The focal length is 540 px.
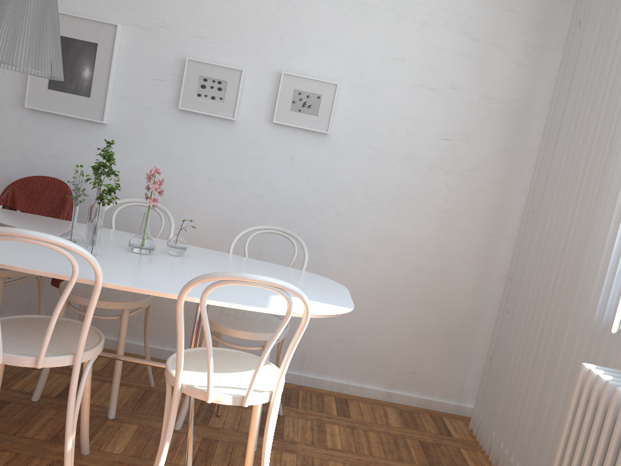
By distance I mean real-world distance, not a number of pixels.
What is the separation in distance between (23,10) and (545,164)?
2346mm

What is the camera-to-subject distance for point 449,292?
3091 millimetres

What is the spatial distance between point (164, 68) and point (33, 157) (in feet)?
2.87

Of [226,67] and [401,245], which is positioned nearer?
[226,67]

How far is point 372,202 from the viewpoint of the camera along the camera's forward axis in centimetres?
302

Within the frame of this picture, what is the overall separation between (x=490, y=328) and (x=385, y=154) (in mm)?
1181

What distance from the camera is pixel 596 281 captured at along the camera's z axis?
2055 millimetres

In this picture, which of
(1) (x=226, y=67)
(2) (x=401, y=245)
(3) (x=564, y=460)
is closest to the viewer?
(3) (x=564, y=460)

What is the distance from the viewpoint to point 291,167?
2986 mm

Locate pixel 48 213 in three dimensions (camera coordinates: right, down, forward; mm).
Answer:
(-1333, -145, 2738)

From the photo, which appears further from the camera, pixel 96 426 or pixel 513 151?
pixel 513 151

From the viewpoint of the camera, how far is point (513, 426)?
2509 mm

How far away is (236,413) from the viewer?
263cm

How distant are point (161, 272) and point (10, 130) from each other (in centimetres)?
168

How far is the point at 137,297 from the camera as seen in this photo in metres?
2.44

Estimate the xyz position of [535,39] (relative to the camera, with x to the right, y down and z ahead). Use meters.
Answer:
(1.22, -1.10, 2.91)

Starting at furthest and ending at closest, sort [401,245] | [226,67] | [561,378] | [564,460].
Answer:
[401,245] > [226,67] > [561,378] > [564,460]

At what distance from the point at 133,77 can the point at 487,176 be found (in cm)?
202

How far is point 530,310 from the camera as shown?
255 centimetres

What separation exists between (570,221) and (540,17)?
1.25 m

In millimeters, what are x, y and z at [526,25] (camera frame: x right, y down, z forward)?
(1165, -1167, 2898)

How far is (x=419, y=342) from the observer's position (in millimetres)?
3128

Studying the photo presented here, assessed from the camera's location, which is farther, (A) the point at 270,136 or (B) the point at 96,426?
(A) the point at 270,136
